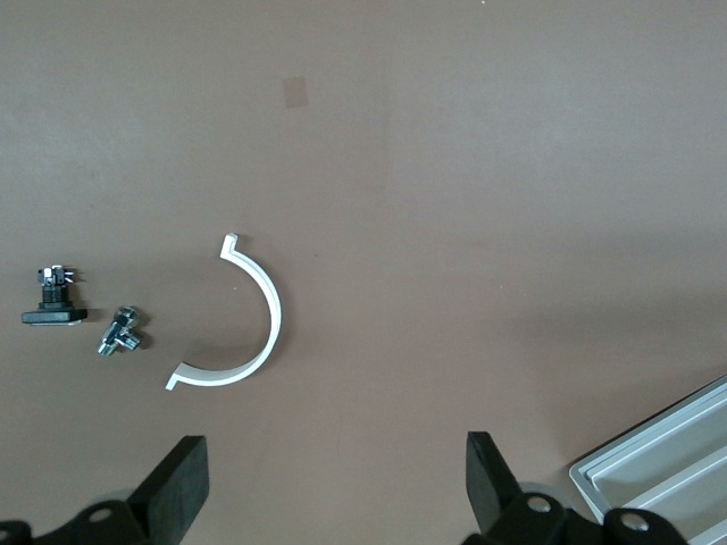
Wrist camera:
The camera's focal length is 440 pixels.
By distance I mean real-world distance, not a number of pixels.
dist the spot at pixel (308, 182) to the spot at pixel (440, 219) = 15.2 centimetres
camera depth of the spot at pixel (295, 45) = 45.1 centimetres
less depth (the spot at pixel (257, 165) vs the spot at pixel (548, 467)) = the spot at pixel (257, 165)
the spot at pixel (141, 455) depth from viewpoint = 54.1 centimetres
